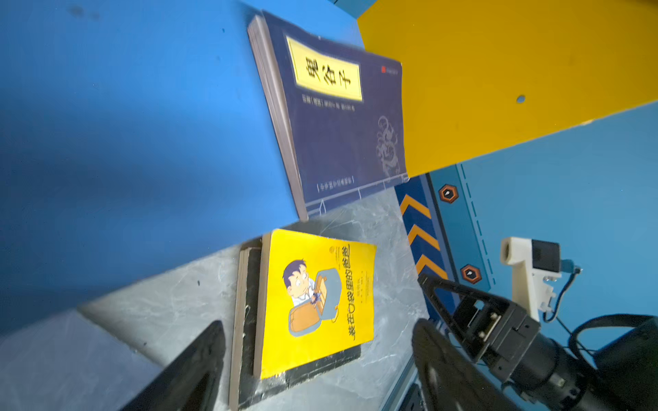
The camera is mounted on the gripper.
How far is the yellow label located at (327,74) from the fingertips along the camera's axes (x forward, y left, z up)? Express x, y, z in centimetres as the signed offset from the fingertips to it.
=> (9.1, -0.6, 14.6)
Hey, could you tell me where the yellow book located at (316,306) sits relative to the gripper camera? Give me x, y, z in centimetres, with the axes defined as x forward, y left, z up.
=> (30.3, 0.6, -12.8)
